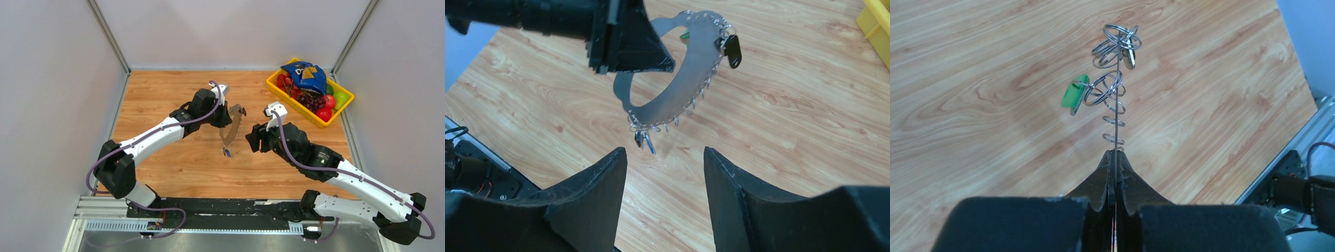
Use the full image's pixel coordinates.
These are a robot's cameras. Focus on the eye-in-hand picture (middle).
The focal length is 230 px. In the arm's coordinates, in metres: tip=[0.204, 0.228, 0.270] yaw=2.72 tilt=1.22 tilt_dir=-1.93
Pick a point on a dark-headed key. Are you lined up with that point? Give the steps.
Dark-headed key: pixel (732, 50)
Where the gripper would land if lowered straight down: (688, 183)
Error right in the picture ≈ 0.072 m
Error up in the picture ≈ 0.142 m
Picture right, in the arm's axes = (cos(yaw), sin(yaw)) = (cos(2.72), sin(2.72)) = (-0.912, 0.409)
Picture up, in the arm's axes = (-sin(yaw), cos(yaw)) = (-0.409, -0.912)
Move = error right · picture right + error up · picture up = 0.072 · (-0.912, 0.409) + 0.142 · (-0.409, -0.912) = (-0.124, -0.100) m
Target = tip + move = (0.204, 0.228) + (-0.124, -0.100) = (0.080, 0.128) m
Length of the move = √((-0.124)² + (-0.100)²) = 0.159 m
Lined up (within 0.02 m)? 0.159 ≥ 0.02, so no
